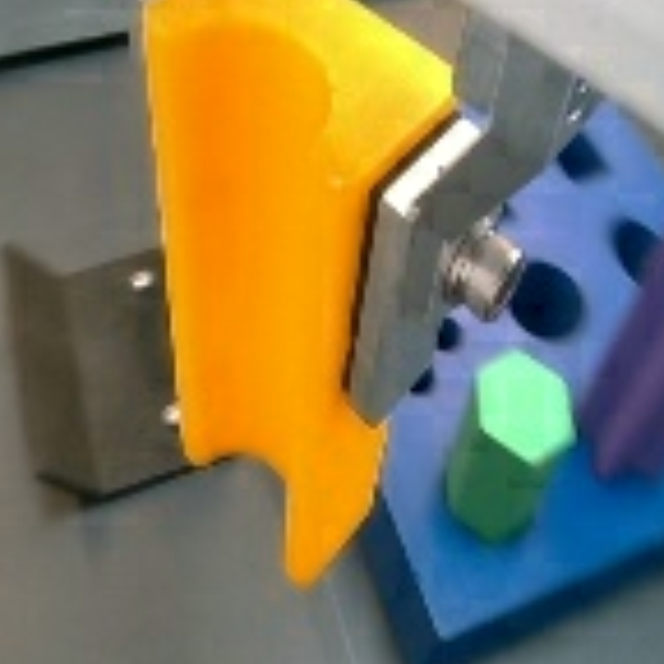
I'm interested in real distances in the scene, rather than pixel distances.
Measured point to point, the spot at pixel x=587, y=251 and the spot at pixel x=408, y=136 are 0.329 m apart.
The straight-line distance between the spot at pixel x=62, y=426 and the spot at pixel x=583, y=412 is 0.253 m.
Measured from the camera, the spot at pixel x=587, y=251 is 0.419 m away.
The camera's distance to the spot at pixel x=163, y=297 comes out to 0.424 m.
The z-distance from the camera to the spot at pixel x=408, y=136 is 0.115 m.
